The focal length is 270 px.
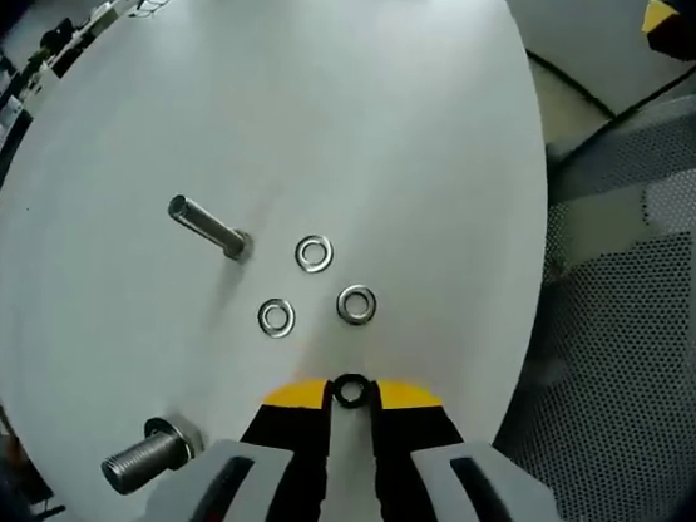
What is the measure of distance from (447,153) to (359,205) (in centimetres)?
6.8

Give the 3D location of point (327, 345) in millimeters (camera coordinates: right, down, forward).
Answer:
(-10, 42, 129)

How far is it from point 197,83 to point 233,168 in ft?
0.405

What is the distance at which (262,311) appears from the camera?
132mm

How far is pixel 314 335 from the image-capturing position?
0.130 metres

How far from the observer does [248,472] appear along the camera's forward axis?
46 millimetres

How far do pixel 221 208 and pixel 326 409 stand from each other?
0.124 m

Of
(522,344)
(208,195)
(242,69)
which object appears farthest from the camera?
(242,69)

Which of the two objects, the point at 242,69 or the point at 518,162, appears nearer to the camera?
the point at 518,162

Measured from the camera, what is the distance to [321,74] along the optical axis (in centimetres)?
16.7

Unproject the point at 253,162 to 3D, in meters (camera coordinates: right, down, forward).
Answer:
(-0.058, -0.061, 0.150)

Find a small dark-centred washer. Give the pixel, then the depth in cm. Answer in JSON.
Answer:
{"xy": [351, 393], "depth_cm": 12.4}

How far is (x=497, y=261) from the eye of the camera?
0.136 meters

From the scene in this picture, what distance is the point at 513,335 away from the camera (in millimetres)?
127

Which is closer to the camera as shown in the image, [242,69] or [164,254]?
[164,254]

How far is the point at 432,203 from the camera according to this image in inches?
5.65

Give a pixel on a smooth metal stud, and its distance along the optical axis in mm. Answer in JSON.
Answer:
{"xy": [207, 226], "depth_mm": 97}

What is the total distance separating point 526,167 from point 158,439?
0.943ft

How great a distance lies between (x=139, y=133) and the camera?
16.2 centimetres
